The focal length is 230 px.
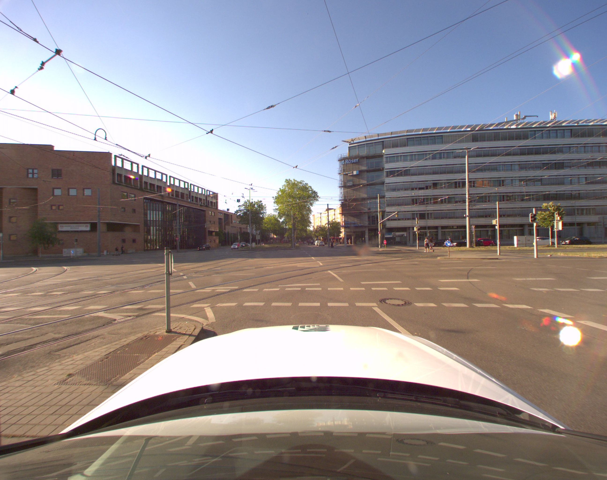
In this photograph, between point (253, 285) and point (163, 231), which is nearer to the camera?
point (253, 285)

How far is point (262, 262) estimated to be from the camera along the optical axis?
60.7 feet

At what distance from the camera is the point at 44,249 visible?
43.4 metres

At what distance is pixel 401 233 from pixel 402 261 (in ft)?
129

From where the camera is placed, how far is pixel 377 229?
5838 cm

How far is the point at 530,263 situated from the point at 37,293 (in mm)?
23077

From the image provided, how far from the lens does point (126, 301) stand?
6506mm

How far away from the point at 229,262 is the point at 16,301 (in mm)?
12340

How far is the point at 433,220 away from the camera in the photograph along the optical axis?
49.5 m

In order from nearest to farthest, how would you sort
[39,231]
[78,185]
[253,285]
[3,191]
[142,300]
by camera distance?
[142,300], [253,285], [39,231], [78,185], [3,191]

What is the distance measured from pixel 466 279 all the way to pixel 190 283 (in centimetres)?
1090

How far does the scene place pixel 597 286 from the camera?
23.8ft

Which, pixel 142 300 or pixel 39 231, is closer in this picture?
pixel 142 300

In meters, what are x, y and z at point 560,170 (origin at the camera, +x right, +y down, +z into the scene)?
(53.46, -14.19, 47.96)

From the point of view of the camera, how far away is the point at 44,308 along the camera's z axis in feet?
19.5

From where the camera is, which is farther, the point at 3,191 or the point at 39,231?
the point at 3,191

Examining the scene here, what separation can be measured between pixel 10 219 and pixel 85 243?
13550mm

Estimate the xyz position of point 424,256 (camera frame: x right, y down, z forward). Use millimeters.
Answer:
(10345, 1586, 20184)

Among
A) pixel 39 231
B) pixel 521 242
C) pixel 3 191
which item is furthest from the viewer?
pixel 3 191

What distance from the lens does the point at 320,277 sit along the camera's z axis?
988 cm

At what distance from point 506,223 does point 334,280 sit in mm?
57031

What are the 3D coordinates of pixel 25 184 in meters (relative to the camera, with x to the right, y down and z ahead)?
(-53.73, -10.24, 43.19)

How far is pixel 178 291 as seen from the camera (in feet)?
25.6
